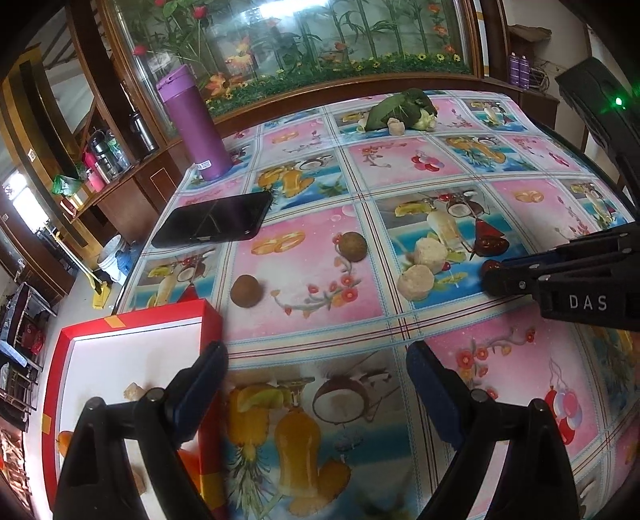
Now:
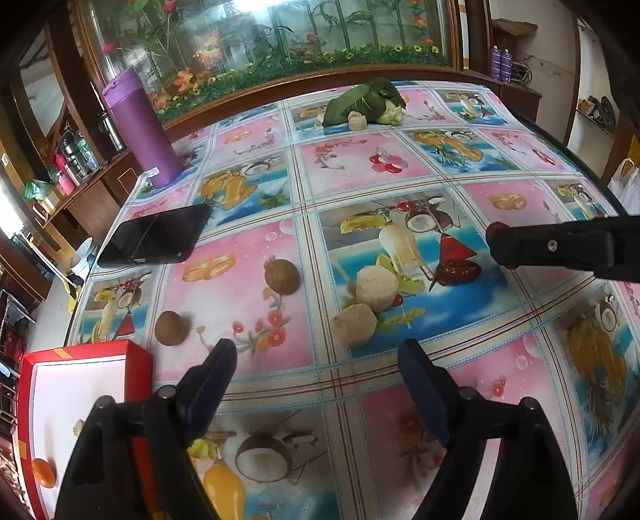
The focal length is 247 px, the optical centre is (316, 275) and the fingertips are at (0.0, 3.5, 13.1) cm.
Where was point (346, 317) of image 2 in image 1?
[411, 275]
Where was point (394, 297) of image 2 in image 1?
[443, 264]
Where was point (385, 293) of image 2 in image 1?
[439, 257]
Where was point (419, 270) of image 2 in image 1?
[461, 245]
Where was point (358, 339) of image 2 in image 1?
[419, 294]
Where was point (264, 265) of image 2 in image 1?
[333, 240]
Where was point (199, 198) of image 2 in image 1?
[257, 188]
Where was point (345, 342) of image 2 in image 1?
[408, 297]
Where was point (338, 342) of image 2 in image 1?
[403, 297]
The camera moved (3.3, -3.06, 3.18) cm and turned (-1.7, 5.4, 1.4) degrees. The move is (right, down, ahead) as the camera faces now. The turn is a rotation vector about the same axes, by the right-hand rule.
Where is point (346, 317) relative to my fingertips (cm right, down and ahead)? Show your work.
In image 1: (411, 275)
Lens distortion: small
Corrected for the turn = (411, 275) rotated by (1.7, -5.4, -1.4) degrees = (385, 266)
Parallax in y = 266 − 317 = -51 px
Pixels from centre = 266 − 275 = -9 px
Depth = (focal length × move down − pixels from centre × move ahead) / parallax = (247 × (-3.06) − (-9) × 3.18) / (-51) = (-755.82 − (-28.62)) / (-51) = -727.2 / (-51) = 14.3 cm
Right of the camera = (x − centre x) × depth / focal length = (346 − 316) × 14.3 / 247 = 1.7 cm
Down from the camera = (y − centre y) × depth / focal length = (317 − 275) × 14.3 / 247 = 2.4 cm
From the fingertips = (right, down, depth) − fingertips = (1.7, 2.4, 14.3) − (0.0, 3.5, 13.1) = (1.7, -1.1, 1.2) cm
Between the fingers? maybe
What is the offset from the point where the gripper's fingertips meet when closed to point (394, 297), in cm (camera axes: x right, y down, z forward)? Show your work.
In image 1: (443, 264)
Lens distortion: too large to triangulate
Estimated depth ≈ 14.2 cm
Right of the camera ≈ 4.7 cm
Down from the camera ≈ 1.3 cm
From the fingertips = (right, down, depth) − fingertips = (4.7, 1.3, 14.2) − (0.0, 3.5, 13.1) = (4.7, -2.2, 1.1) cm
Between the fingers? no
